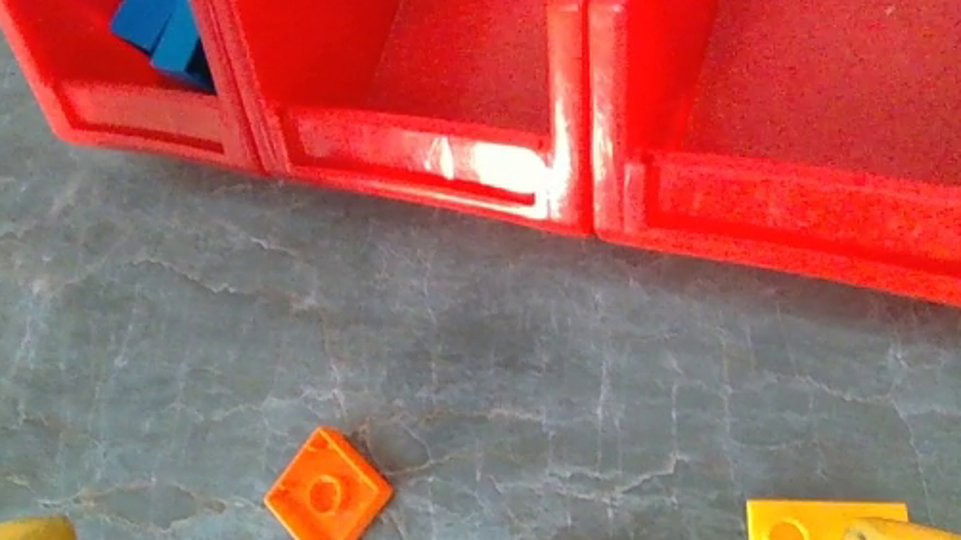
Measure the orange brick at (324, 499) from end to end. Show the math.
Actual span ~ 3.4 cm
Endpoints: (295, 538), (358, 456)
Span in pixels = sqrt((358 - 295)**2 + (538 - 456)**2) = 103 px
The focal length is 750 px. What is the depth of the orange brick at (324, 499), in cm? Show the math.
Distance from the camera = focal length * actual span / span in pixels = 750 * 3.4 / 103 = 24.8 cm
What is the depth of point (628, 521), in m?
0.213
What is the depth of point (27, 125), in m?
0.380
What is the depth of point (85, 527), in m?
0.294
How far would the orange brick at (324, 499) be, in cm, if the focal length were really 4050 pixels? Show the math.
Distance from the camera = focal length * actual span / span in pixels = 4050 * 3.4 / 103 = 133.7 cm
